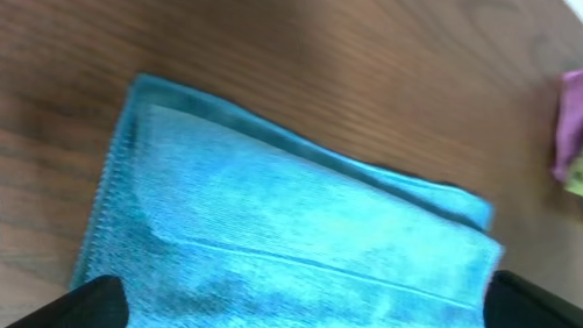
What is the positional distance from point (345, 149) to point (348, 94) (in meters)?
0.035

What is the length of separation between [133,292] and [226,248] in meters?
0.045

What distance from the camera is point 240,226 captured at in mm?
191

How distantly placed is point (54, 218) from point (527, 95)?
1.420 feet

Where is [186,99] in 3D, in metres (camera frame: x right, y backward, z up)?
(-0.050, -0.180, 0.031)

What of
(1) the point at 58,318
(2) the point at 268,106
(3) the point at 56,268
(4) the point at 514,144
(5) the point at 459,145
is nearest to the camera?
(1) the point at 58,318

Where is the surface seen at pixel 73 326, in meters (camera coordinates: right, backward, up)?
(-0.045, -0.078, -0.033)

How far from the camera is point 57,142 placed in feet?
0.496

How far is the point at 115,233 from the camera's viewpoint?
16.4 cm

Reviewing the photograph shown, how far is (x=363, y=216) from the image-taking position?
0.233 metres

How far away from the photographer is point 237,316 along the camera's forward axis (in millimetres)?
192

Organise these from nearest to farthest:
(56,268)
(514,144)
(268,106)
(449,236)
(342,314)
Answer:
(56,268) → (268,106) → (342,314) → (449,236) → (514,144)

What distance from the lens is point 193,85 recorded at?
18.2 cm

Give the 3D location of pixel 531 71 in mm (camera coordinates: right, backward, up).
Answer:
(258, -397, 100)

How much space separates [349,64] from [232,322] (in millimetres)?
166

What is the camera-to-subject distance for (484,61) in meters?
0.339

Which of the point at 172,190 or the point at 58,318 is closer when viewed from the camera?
the point at 58,318

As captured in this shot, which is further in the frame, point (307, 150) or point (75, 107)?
point (307, 150)

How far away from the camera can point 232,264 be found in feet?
0.630

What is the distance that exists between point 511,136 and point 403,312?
227mm

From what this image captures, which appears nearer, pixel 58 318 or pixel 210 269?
pixel 58 318

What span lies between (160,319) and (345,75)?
0.172 meters

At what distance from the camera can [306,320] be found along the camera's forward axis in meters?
0.216
